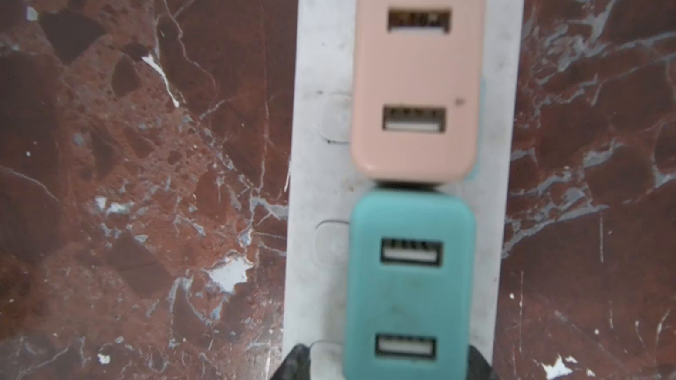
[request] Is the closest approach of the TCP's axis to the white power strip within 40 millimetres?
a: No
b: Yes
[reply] a: No
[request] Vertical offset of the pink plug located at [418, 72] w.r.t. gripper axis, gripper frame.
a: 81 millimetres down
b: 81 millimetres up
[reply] b: 81 millimetres up
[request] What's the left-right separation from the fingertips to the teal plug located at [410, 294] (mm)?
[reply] 7 millimetres to the right
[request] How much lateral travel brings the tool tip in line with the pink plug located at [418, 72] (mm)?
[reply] 9 millimetres to the right
